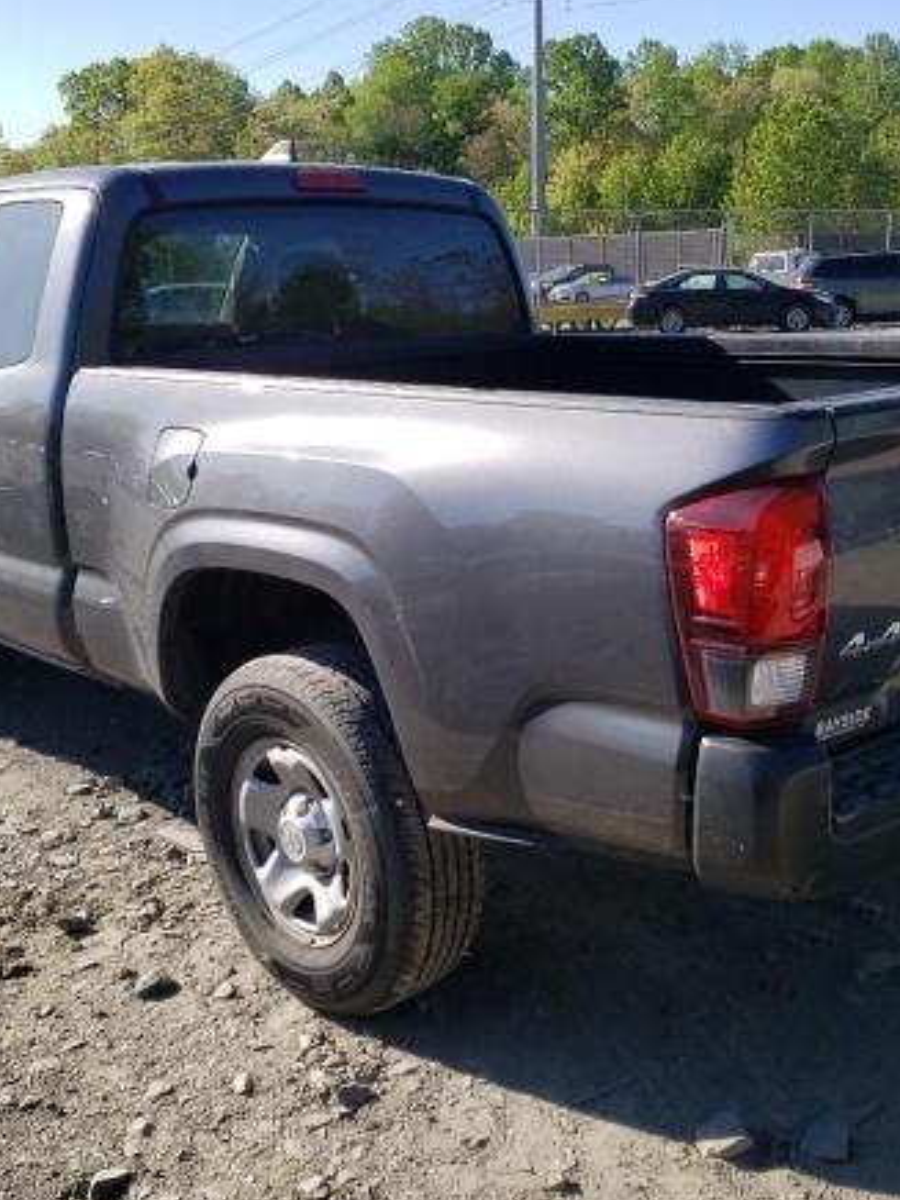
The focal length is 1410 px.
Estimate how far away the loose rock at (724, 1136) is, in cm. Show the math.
Edges: (693, 1140), (756, 1140)
True span: about 12.4 cm
Span in pixels = 756 - 693 = 63 px
Depth = focal length * true span / span in pixels = 1410 * 12.4 / 63 = 277.5 cm
